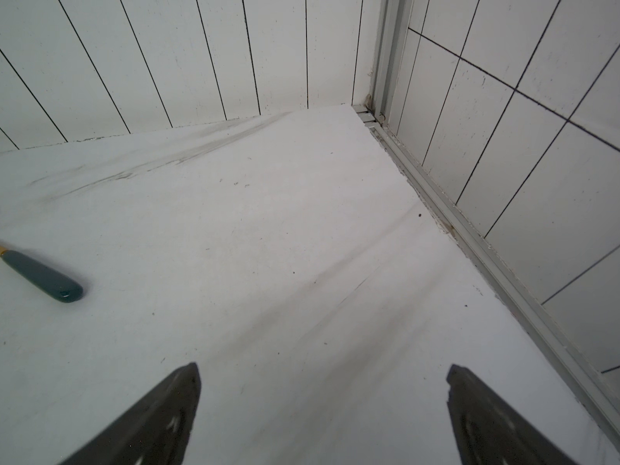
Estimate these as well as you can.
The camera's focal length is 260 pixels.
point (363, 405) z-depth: 156 mm
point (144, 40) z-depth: 337 mm
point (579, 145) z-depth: 188 mm
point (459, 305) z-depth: 197 mm
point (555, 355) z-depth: 211 mm
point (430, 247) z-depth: 235 mm
